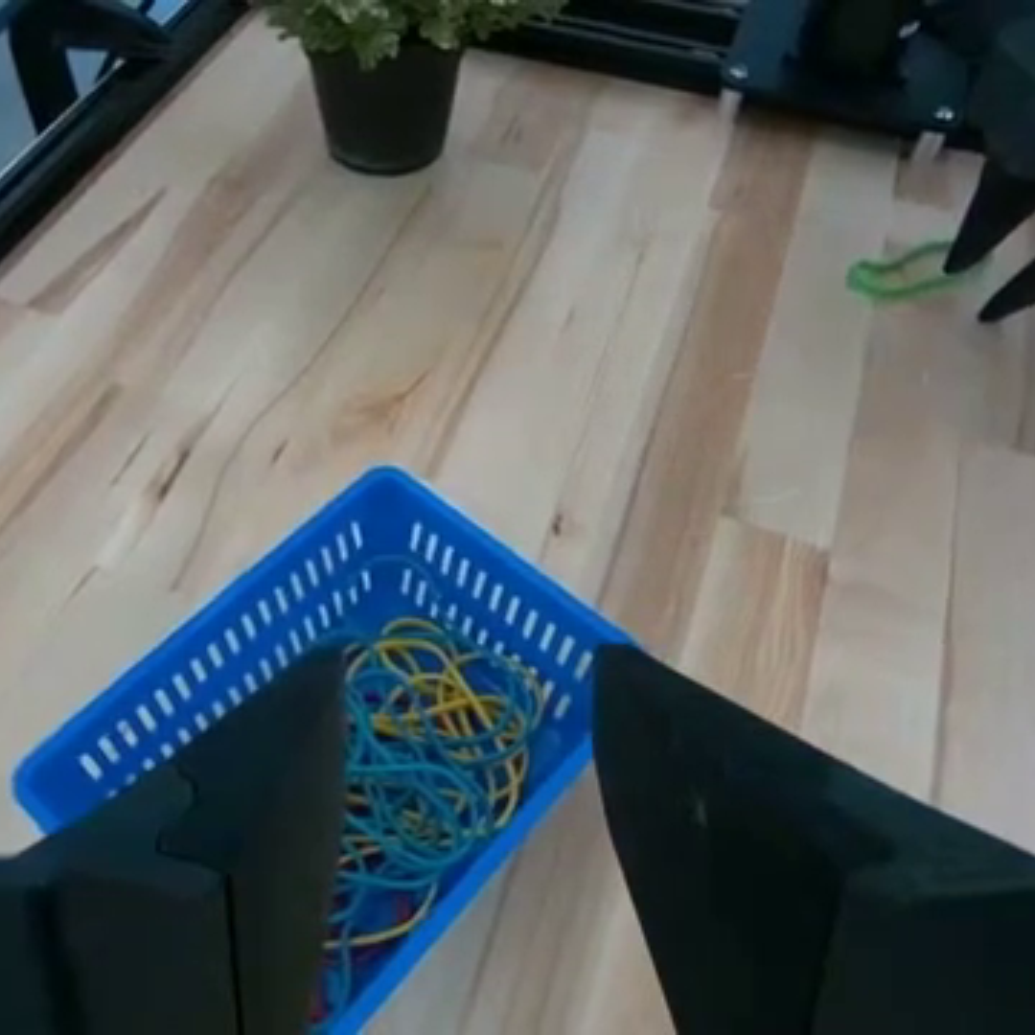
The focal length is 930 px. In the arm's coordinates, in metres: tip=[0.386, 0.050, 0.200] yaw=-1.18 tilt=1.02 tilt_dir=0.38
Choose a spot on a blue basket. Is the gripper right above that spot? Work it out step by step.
Blue basket: at (317, 590)
Spot straight below the gripper: (415, 1032)
Error right in the picture ≈ -0.033 m
Error up in the picture ≈ 0.129 m
Picture right, in the arm's axes = (cos(yaw), sin(yaw)) = (cos(-1.18), sin(-1.18)) = (0.381, -0.925)
Picture up, in the arm's axes = (-sin(yaw), cos(yaw)) = (0.925, 0.381)
Move = error right × picture right + error up × picture up = -0.033 × (0.381, -0.925) + 0.129 × (0.925, 0.381) = (0.107, 0.080) m
New position = tip + move = (0.386, 0.050) + (0.107, 0.080) = (0.493, 0.130) m
Distance to move = √(0.107² + 0.080²) = 0.134 m
Lined up (within 0.02 m)? 0.134 ≥ 0.02, so no
